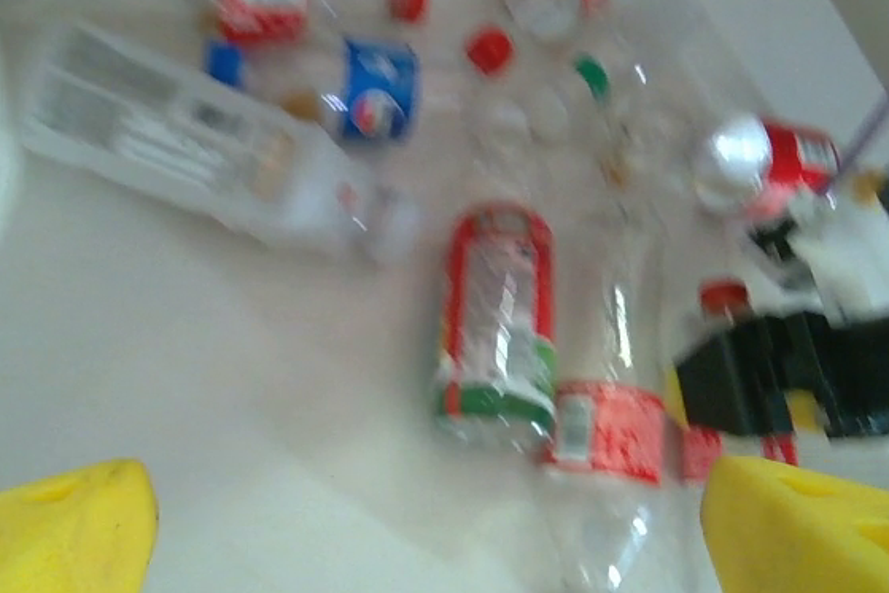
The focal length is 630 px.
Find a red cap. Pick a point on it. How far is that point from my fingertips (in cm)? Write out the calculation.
Where the fingertips would meet: at (427, 490), depth ~ 9.4 cm
Red cap: at (489, 48), depth ~ 40.2 cm
Ahead = object depth - fingertip depth = 40.2 - 9.4 = 30.8 cm
Right of the fingertips ~ 4.4 cm
Down from the fingertips ~ -17.0 cm
Straight-line distance = sqrt(ahead**2 + right**2 + down**2) = sqrt(30.8**2 + 4.4**2 + (-17.0)**2) = 35.5 cm
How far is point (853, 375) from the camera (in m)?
0.30
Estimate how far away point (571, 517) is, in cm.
35.9
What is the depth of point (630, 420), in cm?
32.0
